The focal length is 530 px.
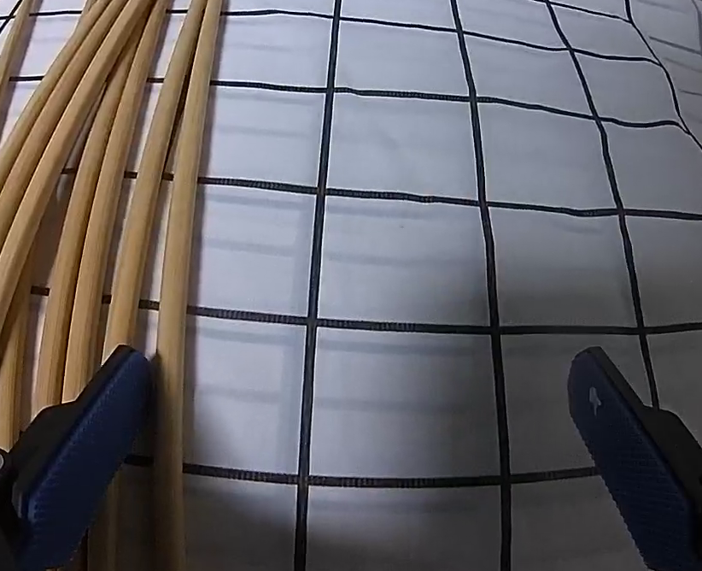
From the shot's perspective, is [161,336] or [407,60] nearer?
[161,336]

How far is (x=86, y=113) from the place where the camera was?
0.142 m

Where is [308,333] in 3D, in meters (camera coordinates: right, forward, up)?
(-0.010, 0.129, -0.012)

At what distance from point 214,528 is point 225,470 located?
0.014 meters

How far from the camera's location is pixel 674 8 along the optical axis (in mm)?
205

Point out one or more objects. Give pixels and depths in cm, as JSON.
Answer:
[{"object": "checked cloth", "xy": [442, 151], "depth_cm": 15.5}]

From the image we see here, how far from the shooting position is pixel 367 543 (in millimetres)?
109

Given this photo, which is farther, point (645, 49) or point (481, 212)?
point (645, 49)

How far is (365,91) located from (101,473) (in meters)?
0.135

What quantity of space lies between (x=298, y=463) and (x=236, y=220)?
0.216 feet

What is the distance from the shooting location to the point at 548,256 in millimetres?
144

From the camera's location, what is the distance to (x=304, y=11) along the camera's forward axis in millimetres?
178

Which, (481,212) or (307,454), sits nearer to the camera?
(307,454)

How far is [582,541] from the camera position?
4.36 inches

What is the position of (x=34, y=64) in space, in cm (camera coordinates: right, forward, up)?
(-11.8, 15.6, 7.8)

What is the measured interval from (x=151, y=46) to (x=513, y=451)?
0.169 metres

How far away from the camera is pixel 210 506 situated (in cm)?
10.9

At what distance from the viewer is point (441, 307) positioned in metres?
0.135
